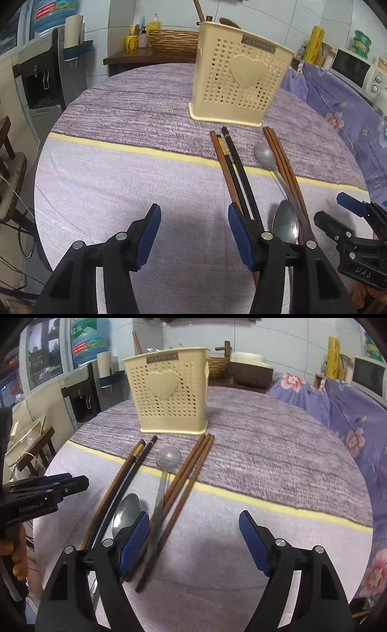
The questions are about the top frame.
> farther from camera: pixel (206, 254) or the brown chopstick group near (287, 171)?
A) pixel (206, 254)
B) the brown chopstick group near (287, 171)
B) the brown chopstick group near (287, 171)
> What's the range from the camera to the wicker basket near (172, 40)?
A) 24 inches
B) 43 inches
A) 24 inches
> Guess how far pixel (107, 131) is from the lens.
A) 17 inches
B) 8 inches
B) 8 inches
> How far away does the cream perforated utensil holder near (242, 79) sit from the point where this was shot?
A) 11 inches
B) 8 inches
B) 8 inches
> depth of pixel (234, 180)
A) 13 inches
B) 7 inches
B) 7 inches
> Give me the depth of pixel (268, 239).
A) 4 inches
B) 6 inches
C) 3 inches
D) 8 inches
C) 3 inches
> Report the point-to-point distance between the cream perforated utensil holder near (242, 79) and the brown chopstick group near (287, 171).
A) 16 inches
B) 27 inches
C) 10 inches
D) 6 inches
D) 6 inches
